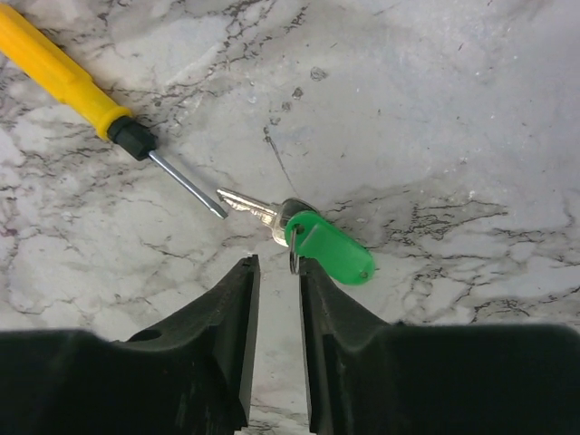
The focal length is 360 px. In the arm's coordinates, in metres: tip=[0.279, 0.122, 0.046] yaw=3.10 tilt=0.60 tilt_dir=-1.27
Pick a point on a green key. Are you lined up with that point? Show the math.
Green key: pixel (319, 240)
Going straight down, the gripper lands at: (290, 247)
Error right in the picture ≈ 0.013 m
Error up in the picture ≈ 0.004 m
Picture right, in the arm's axes = (cos(yaw), sin(yaw)) = (cos(3.10), sin(3.10)) = (-0.999, 0.042)
Picture up, in the arm's axes = (-sin(yaw), cos(yaw)) = (-0.042, -0.999)
Move = error right × picture right + error up × picture up = 0.013 × (-0.999, 0.042) + 0.004 × (-0.042, -0.999) = (-0.013, -0.003) m
Goal = tip + move = (0.279, 0.122) + (-0.013, -0.003) = (0.266, 0.119) m
Length of the move = √((-0.013)² + (-0.003)²) = 0.013 m
Lined up (within 0.02 m)? 0.013 < 0.02, so yes
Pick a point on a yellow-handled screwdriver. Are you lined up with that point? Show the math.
Yellow-handled screwdriver: pixel (43, 61)
Going straight down, the gripper lands at: (290, 247)
Error right in the picture ≈ -0.112 m
Error up in the picture ≈ 0.085 m
Picture right, in the arm's axes = (cos(yaw), sin(yaw)) = (cos(3.10), sin(3.10)) = (-0.999, 0.042)
Picture up, in the arm's axes = (-sin(yaw), cos(yaw)) = (-0.042, -0.999)
Move = error right × picture right + error up × picture up = -0.112 × (-0.999, 0.042) + 0.085 × (-0.042, -0.999) = (0.108, -0.090) m
Goal = tip + move = (0.279, 0.122) + (0.108, -0.090) = (0.387, 0.032) m
Length of the move = √(0.108² + (-0.090)²) = 0.141 m
Lined up (within 0.02 m)? 0.141 ≥ 0.02, so no
